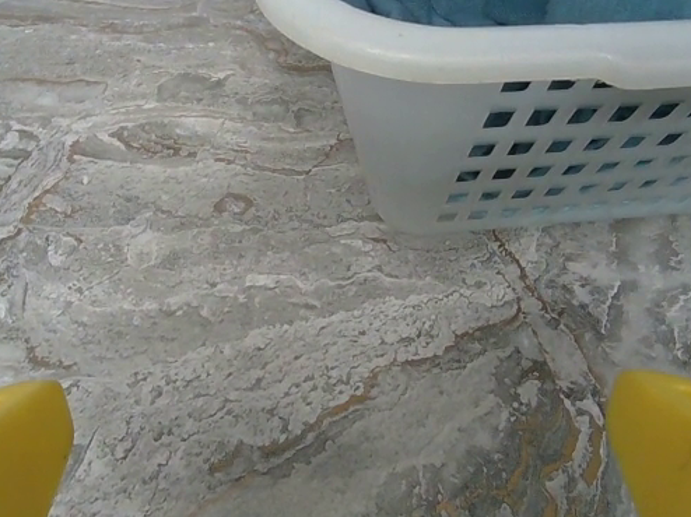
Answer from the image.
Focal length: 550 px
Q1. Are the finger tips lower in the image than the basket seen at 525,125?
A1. Yes.

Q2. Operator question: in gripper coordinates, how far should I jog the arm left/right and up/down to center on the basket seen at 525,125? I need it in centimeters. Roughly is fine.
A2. Shift 4 centimeters right and 3 centimeters up.

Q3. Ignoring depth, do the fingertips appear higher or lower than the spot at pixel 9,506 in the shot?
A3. In the shot, the fingertips appear higher than the spot at pixel 9,506.

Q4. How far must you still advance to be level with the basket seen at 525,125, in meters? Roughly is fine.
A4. About 0.05 meters, forward only.

